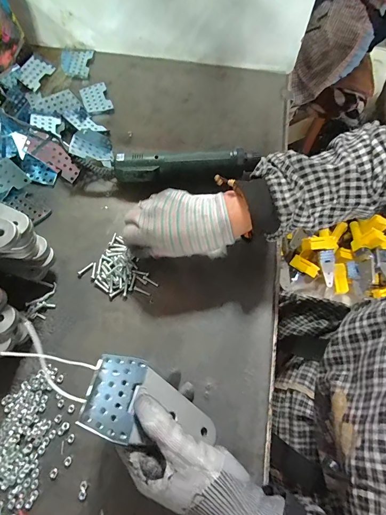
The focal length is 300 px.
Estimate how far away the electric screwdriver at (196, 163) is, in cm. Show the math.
Edges: (113, 169), (257, 163)
Physical span across the view ~ 20.9 cm
Apparent span = sqrt((257 - 113)**2 + (169 - 163)**2) = 144 px
Depth = focal length * physical span / apparent span = 300 * 20.9 / 144 = 43.5 cm
